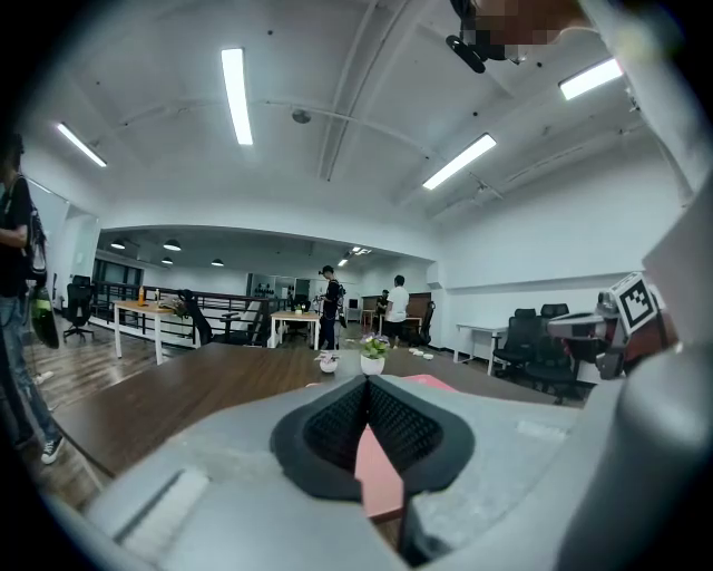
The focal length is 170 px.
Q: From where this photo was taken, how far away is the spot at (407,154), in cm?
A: 217.5
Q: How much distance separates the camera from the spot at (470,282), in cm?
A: 292.1
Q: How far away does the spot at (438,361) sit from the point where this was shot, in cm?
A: 73.2
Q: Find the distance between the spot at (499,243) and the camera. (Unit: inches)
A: 93.4
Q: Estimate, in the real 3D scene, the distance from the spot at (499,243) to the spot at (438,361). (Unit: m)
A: 2.871
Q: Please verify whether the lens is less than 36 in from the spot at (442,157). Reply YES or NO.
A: NO
